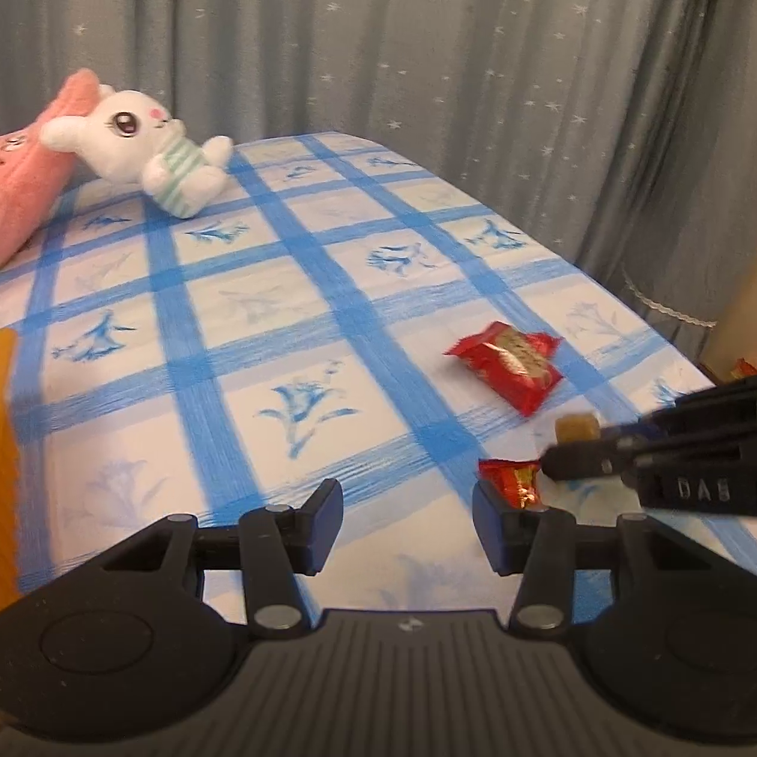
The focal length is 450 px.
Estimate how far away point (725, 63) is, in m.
0.66
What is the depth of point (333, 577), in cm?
18.3
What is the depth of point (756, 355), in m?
1.18
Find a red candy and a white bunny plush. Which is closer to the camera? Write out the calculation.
Red candy: pixel (509, 359), depth ~ 25.7 cm
White bunny plush: pixel (129, 139), depth ~ 28.9 cm
Comparison: 25.7 < 28.9
Closer to the camera: red candy
